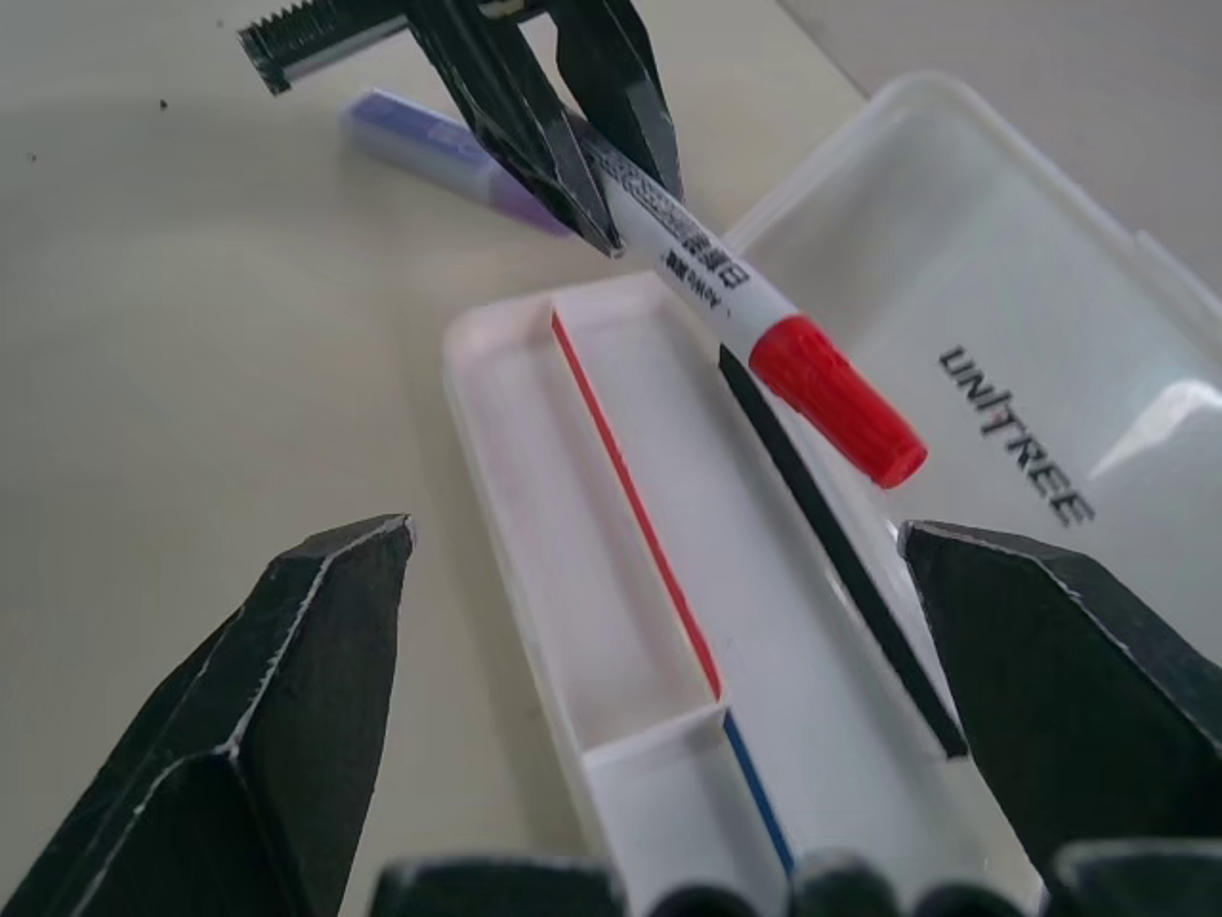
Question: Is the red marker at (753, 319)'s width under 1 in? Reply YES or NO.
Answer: YES

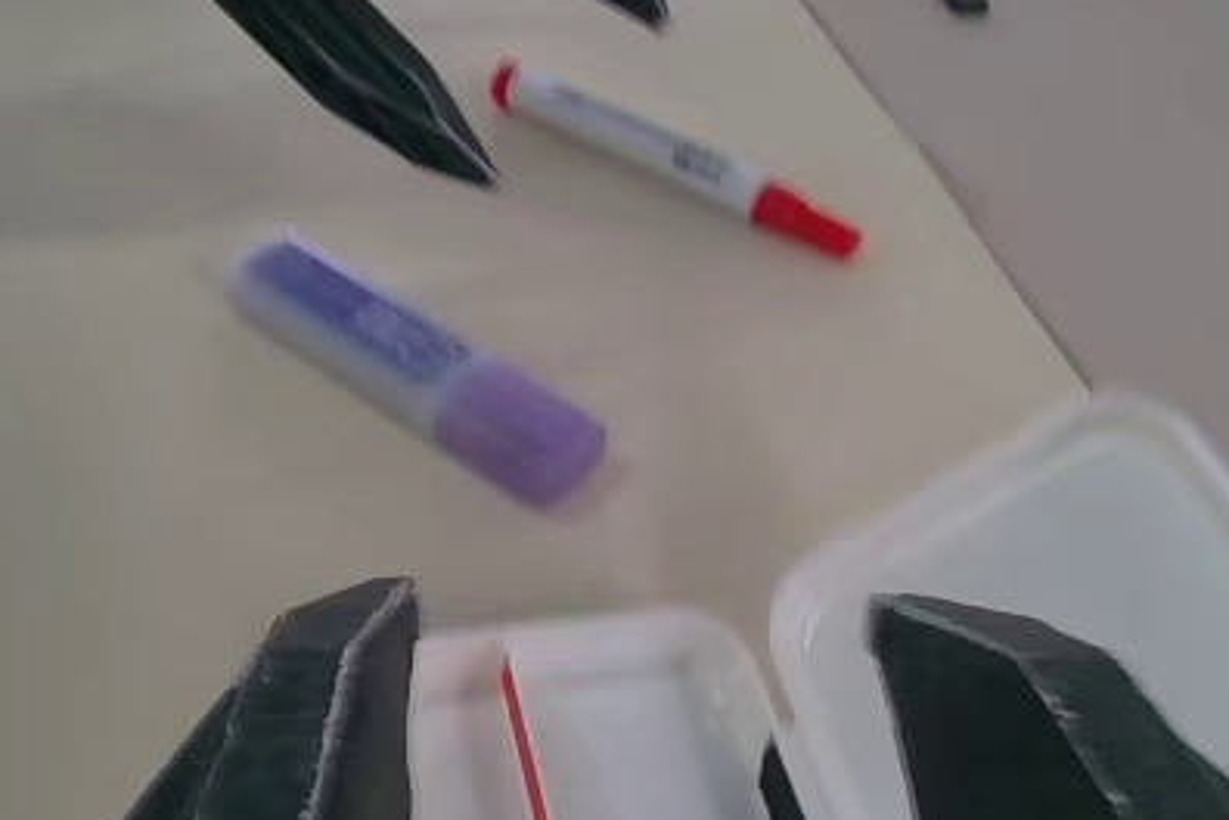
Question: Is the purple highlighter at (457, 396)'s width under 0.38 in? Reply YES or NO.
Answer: NO

